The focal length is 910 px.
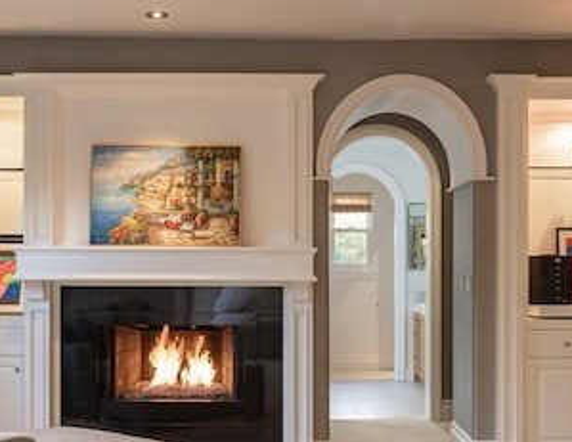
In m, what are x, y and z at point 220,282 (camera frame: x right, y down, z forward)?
(-0.38, 0.36, 5.32)

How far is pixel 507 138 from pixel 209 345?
2.18 m

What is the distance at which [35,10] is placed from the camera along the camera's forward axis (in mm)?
4971

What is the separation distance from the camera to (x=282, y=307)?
211 inches

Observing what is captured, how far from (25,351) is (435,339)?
340 centimetres

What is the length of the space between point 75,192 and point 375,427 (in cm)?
297

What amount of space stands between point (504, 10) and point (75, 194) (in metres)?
2.65

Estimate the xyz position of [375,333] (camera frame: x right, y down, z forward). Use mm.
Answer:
(1057, 1330, 10603)

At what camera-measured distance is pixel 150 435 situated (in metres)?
5.32

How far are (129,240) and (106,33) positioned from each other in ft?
4.02

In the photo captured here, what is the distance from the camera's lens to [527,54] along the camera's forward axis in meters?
5.56

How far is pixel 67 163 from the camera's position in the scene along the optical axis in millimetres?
5441

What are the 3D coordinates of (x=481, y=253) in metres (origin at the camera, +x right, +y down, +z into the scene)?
(1.19, 0.20, 5.52)

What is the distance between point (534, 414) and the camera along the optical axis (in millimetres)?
5424

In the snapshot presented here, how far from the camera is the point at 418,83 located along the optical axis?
5526 millimetres

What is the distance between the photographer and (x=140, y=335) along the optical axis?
5485 mm

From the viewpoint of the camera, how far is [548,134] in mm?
6077

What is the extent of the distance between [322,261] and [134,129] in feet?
4.51
